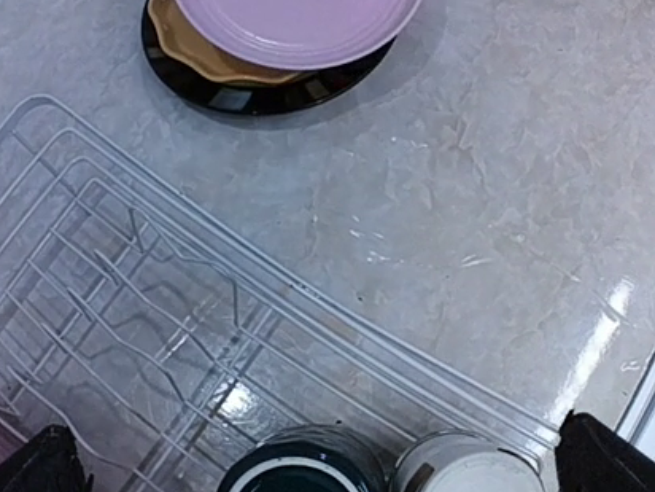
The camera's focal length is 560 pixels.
After the wrist spins the camera 360 degrees about its viewing axis, where does the dish rack at pixel (105, 309) appear, left or right?
a) left b) right
Answer:
a
Where should a robot be, right or left of the dish rack at pixel (105, 309), to pull it away from the side edge of the picture it's nearest?
a) right b) left
Answer:
a
